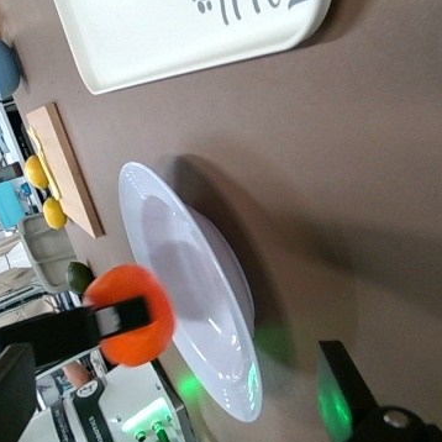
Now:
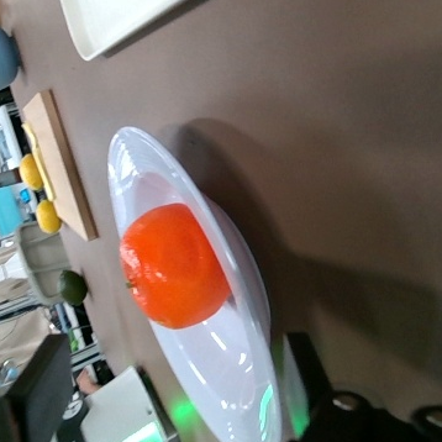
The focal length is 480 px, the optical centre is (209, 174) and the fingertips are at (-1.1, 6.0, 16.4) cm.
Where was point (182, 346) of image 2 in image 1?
[185, 331]
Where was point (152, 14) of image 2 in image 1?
[151, 75]
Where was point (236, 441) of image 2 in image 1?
[230, 403]
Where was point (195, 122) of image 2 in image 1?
[188, 156]
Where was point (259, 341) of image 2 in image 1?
[244, 326]
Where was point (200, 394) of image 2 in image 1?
[203, 369]
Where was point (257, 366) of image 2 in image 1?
[245, 345]
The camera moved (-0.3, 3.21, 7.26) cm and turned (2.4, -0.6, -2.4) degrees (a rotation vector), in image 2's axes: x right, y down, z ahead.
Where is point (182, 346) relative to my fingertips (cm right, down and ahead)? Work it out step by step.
Match in image 1: (185, 331)
Lens distortion: small
With the camera's turn undone = (185, 331) rotated by (-2.4, 0.6, 2.4) degrees = (183, 352)
Parallax in y = 352 - 346 = 6 px, too small to triangulate
Depth by eye ≈ 36.8 cm
Right of the camera = (x - centre x) × depth / focal length = (182 - 209) × 36.8 / 480 = -2.1 cm
Down from the camera = (y - centre y) × depth / focal length = (346 - 174) × 36.8 / 480 = 13.2 cm
Offset = (right, down, depth) - fingertips = (-2.1, 13.2, 36.8) - (-1.1, 6.0, 16.4) = (-1.0, 7.2, 20.4) cm
If I closed now, would that point be between the fingertips? no
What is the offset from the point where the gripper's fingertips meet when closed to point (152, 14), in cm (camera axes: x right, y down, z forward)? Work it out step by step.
Match in image 1: (151, 75)
Lens distortion: small
With the camera's turn undone = (151, 75) rotated by (-2.4, 0.6, 2.4) degrees = (160, 94)
Parallax in y = 94 - 14 = 80 px
Pixels from centre = 94 - 174 = -80 px
Depth = (focal length × move down - pixels from centre × move ahead) / parallax = (480 × 3.21 - (-80) × 7.26) / 80 = (1540.8 - (-580.8)) / 80 = 2121.6 / 80 = 26.5 cm
Right of the camera = (x - centre x) × depth / focal length = (152 - 209) × 26.5 / 480 = -3.1 cm
Down from the camera = (y - centre y) × depth / focal length = (14 - 174) × 26.5 / 480 = -8.8 cm
Offset = (right, down, depth) - fingertips = (-3.1, -8.8, 26.5) - (-1.1, 6.0, 16.4) = (-2.0, -14.8, 10.1) cm
If I closed now, would that point be between the fingertips? no
